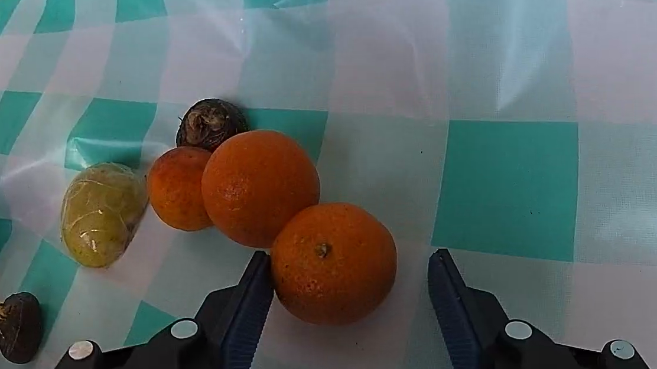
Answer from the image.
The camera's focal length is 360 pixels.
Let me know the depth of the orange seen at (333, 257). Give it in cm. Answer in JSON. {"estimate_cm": 10.2}
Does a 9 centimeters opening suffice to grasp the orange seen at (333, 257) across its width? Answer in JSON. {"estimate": true}
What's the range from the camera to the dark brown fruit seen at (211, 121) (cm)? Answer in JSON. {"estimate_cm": 16.5}
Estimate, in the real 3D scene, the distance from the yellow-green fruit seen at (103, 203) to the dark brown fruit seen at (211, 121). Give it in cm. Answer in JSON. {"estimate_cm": 7.0}
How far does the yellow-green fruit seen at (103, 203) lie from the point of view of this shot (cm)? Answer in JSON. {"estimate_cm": 14.9}
